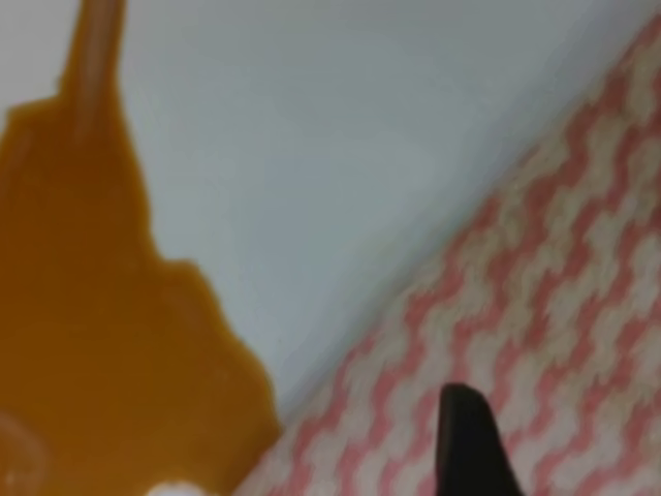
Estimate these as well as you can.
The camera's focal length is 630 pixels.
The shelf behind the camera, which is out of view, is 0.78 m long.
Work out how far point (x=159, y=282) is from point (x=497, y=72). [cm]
The straight-line distance between point (x=159, y=282) and point (x=497, y=72) is 12.9 centimeters.
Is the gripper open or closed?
I can't tell, because only one dark tip is in view.
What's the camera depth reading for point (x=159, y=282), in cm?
Looking through the camera, point (x=159, y=282) is about 21.1 centimeters away.
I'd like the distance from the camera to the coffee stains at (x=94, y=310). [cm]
Measured from the camera, the coffee stains at (x=94, y=310) is 21.2 centimeters away.
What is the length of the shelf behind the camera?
0.78 m
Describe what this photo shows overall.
A blurry close-up shows a pale surface with a shiny orange-brown patch that looks like spilled liquid on the left. A cloth with a red and off-white zigzag pattern covers the lower right. A dark tip, probably part of the gripper, pokes in from the bottom edge.
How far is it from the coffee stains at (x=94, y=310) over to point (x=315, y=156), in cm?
The actual distance between the coffee stains at (x=94, y=310) and point (x=315, y=156) is close to 9.0 centimeters.
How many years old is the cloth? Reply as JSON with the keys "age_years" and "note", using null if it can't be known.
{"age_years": null, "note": "The age of the cloth can't be told from the photo."}
